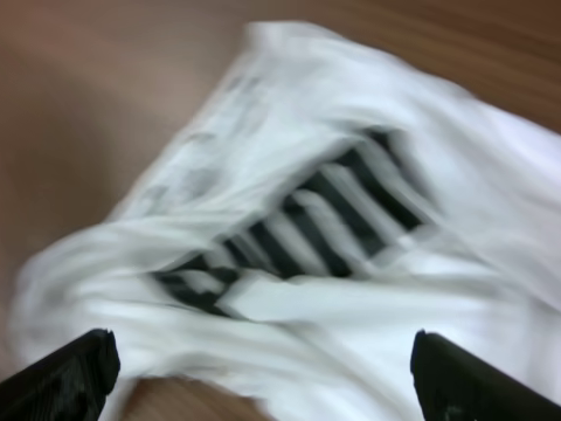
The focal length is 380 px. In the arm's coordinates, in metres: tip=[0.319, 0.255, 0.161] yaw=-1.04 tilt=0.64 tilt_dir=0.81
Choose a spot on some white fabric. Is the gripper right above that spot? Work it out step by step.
White fabric: pixel (513, 278)
Where the gripper would land: (316, 305)
Gap right in the image ≈ 0.125 m
Gap up in the image ≈ 0.019 m
Image right, in the arm's axes = (cos(yaw), sin(yaw)) = (cos(-1.04), sin(-1.04)) = (0.506, -0.862)
Image up, in the arm's axes = (-sin(yaw), cos(yaw)) = (0.862, 0.506)
Move = gap right * image right + gap up * image up = 0.125 * (0.506, -0.862) + 0.019 * (0.862, 0.506) = (0.080, -0.098) m
New position = tip + move = (0.319, 0.255) + (0.080, -0.098) = (0.399, 0.157) m
Length of the move = sqrt(0.080^2 + (-0.098)^2) = 0.127 m
Lined up (within 0.02 m)? 0.127 >= 0.02, so no
